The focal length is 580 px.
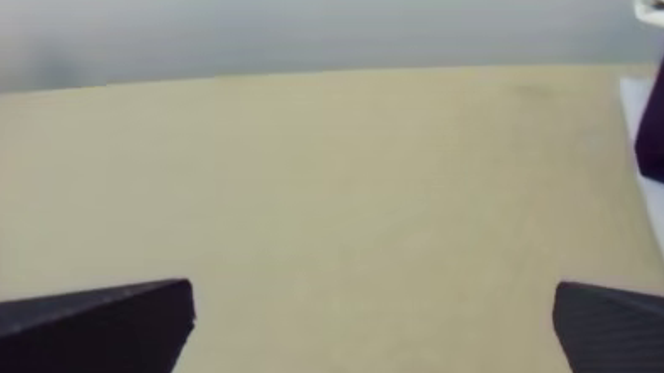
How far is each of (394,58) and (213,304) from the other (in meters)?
0.404

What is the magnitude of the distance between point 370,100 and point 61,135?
14.58 inches

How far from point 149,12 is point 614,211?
2.114 ft

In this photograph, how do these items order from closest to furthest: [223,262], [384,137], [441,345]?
[441,345] → [223,262] → [384,137]

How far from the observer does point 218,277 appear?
0.407 metres

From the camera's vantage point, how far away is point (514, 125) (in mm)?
437

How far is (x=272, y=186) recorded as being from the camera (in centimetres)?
46.3

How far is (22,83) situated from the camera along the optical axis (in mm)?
960

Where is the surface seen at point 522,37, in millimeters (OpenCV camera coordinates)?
(210, -163, 602)

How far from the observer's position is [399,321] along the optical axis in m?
0.342

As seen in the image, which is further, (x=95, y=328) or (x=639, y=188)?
(x=639, y=188)

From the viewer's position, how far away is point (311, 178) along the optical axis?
0.458 m

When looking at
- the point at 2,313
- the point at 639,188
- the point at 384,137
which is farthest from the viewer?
the point at 384,137

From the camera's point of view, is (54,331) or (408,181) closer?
(54,331)

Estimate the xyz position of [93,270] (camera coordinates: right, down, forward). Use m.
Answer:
(-0.196, 0.071, 0.447)

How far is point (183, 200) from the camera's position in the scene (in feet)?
1.579

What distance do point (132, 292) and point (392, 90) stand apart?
0.447 meters

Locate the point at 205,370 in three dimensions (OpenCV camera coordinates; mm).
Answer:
(-82, 118, 352)

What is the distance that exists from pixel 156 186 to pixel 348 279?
0.219 m

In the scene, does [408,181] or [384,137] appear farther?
[384,137]

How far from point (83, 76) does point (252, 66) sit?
0.332m

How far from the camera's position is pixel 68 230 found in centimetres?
49.6

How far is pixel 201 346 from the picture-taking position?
366mm
